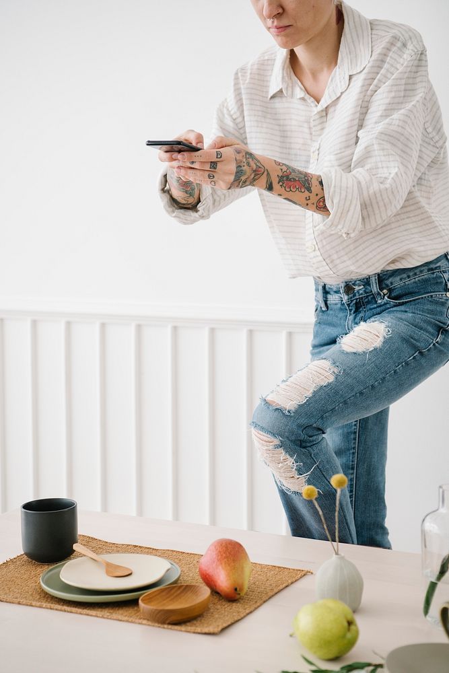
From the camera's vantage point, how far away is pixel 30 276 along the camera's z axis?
2.53m

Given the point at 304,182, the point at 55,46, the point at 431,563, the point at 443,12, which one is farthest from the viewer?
the point at 55,46

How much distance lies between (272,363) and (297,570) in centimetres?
114

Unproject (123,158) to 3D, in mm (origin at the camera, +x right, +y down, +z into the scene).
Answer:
(-300, -529, 2369)

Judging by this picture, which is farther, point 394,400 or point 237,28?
point 237,28

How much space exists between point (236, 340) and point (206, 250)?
0.28 m

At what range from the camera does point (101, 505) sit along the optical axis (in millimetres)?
2500

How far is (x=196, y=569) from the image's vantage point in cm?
113

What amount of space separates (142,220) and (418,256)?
105 cm

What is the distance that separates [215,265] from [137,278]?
0.25m

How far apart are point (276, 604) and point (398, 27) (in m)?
1.15

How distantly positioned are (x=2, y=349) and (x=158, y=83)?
98 cm

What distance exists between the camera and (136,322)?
2.38 meters

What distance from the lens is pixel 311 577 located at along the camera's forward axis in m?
1.10

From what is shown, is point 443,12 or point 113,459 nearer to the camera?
point 443,12

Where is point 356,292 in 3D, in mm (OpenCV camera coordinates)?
(269, -90, 1623)

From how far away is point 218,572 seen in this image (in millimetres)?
1024

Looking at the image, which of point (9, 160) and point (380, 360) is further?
point (9, 160)

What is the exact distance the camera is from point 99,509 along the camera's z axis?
98.5 inches

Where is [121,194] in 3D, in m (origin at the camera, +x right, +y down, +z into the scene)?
(-0.31, -0.42, 2.38)

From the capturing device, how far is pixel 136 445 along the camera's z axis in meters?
2.44

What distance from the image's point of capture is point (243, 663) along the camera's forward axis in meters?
0.86

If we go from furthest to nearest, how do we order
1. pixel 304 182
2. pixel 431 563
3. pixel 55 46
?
pixel 55 46 → pixel 304 182 → pixel 431 563
